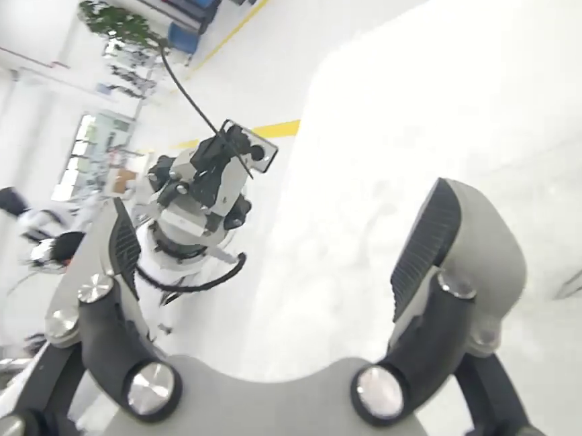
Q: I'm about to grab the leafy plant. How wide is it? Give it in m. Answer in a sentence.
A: The estimated width of the leafy plant is 0.57 metres.
